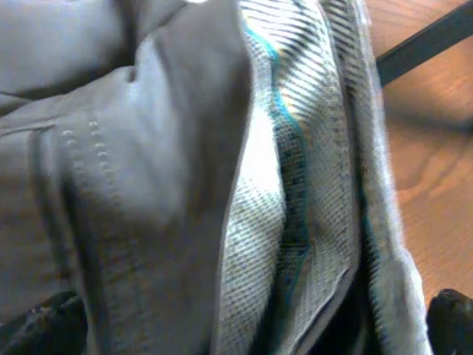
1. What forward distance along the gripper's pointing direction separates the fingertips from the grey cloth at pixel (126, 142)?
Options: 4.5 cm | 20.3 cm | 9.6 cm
9.6 cm
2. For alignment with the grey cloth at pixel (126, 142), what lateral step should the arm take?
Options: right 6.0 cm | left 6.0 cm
left 6.0 cm
